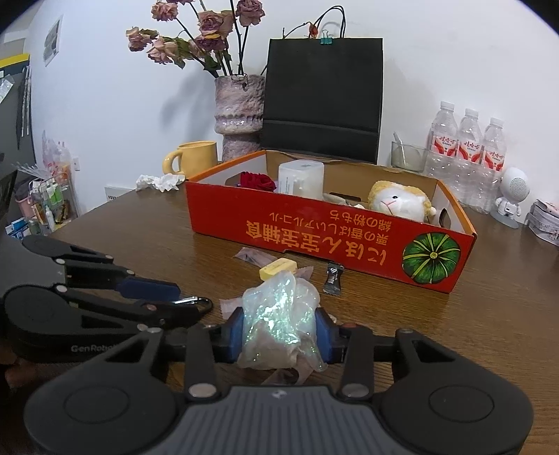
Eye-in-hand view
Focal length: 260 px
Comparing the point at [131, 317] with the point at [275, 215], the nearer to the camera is the point at [131, 317].
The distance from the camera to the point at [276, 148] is 0.56 m.
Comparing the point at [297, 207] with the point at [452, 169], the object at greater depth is the point at [452, 169].
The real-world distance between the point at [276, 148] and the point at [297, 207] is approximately 0.36 m.
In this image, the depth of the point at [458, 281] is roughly 0.26 m.
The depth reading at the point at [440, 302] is 0.23 m.
